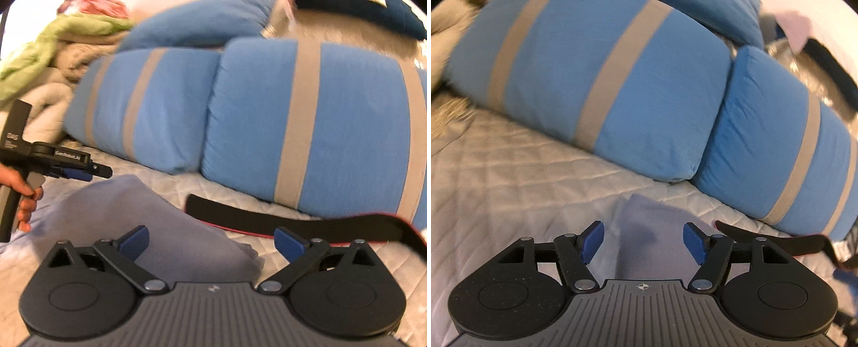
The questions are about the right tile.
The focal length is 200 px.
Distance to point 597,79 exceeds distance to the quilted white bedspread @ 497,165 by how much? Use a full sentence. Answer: The depth of point 597,79 exceeds that of the quilted white bedspread @ 497,165 by 1.4 inches.
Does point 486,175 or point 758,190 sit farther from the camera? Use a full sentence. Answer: In this photo, of point 486,175 and point 758,190, the more distant one is point 758,190.
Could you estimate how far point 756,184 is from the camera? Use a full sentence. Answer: From the lens, point 756,184 is about 12.9 inches away.
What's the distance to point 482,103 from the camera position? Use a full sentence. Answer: From the look of it, point 482,103 is 10.9 inches from the camera.
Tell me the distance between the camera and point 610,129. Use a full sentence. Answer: The range from the camera to point 610,129 is 11.9 inches.
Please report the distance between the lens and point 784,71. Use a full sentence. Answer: From the look of it, point 784,71 is 11.2 inches from the camera.
